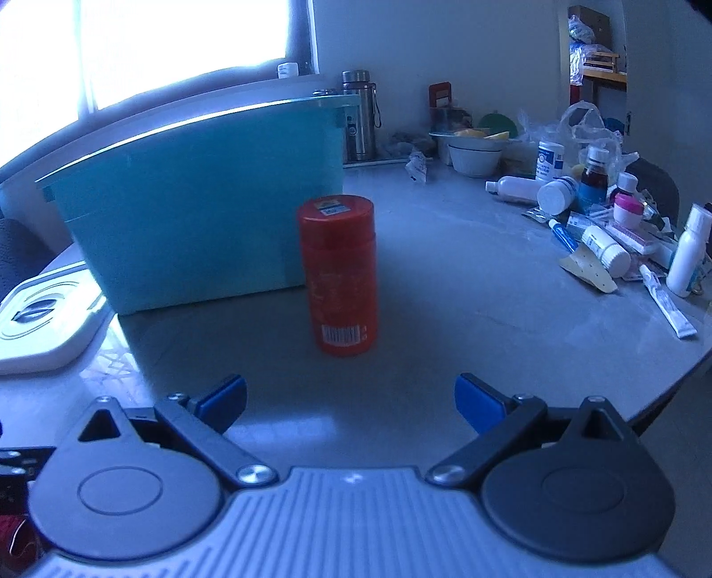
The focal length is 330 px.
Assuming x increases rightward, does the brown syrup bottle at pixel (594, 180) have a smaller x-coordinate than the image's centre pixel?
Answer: No
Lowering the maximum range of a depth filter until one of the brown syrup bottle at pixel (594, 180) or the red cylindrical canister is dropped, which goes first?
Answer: The brown syrup bottle
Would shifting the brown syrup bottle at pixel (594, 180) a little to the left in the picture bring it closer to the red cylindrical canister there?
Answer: Yes
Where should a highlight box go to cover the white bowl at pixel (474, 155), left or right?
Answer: Right
